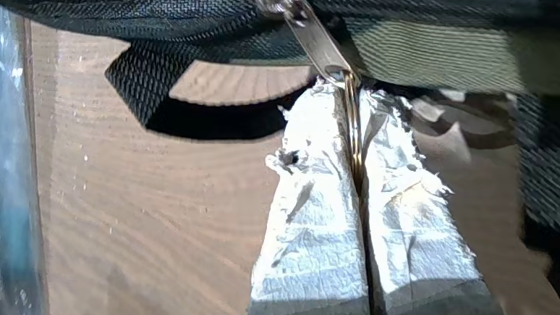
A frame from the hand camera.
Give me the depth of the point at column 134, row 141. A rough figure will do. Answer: Approximately 38 centimeters.
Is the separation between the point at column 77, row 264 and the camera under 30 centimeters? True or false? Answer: False.
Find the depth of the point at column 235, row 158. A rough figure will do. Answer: Approximately 32 centimeters.
